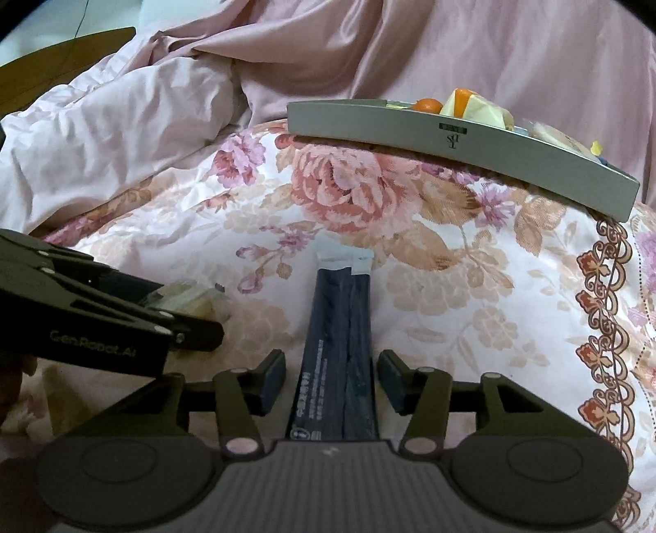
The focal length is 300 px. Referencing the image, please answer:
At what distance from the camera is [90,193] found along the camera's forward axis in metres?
0.268

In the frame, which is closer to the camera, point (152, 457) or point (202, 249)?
point (152, 457)

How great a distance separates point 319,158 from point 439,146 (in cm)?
12.9

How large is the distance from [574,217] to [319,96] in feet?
1.474

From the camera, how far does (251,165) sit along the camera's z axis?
34.9 centimetres

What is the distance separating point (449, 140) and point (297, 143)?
17.4 centimetres

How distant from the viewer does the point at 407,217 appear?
10.23 inches

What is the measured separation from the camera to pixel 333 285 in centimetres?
18.4

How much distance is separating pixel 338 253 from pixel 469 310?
103mm

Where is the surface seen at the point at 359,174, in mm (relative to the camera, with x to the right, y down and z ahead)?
(27, -106, 278)

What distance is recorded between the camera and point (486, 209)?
0.222 meters

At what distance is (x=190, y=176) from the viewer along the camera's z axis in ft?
1.284

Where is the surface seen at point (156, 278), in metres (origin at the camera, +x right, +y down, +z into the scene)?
(-0.139, -0.005, 0.213)

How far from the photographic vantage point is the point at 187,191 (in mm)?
367

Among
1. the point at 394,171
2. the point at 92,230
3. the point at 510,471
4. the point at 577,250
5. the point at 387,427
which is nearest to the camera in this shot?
the point at 510,471

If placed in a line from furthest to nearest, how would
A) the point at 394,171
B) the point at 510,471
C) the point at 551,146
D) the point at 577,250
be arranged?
the point at 394,171 → the point at 577,250 → the point at 551,146 → the point at 510,471

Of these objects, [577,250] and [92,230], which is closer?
[577,250]

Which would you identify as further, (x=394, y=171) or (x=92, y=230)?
(x=92, y=230)

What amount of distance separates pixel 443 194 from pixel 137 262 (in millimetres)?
265

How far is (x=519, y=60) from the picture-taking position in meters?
0.327

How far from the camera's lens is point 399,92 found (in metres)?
0.480

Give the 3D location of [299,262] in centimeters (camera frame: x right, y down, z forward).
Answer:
(-2.5, -1.7, 23.4)

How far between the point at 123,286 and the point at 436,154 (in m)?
0.255
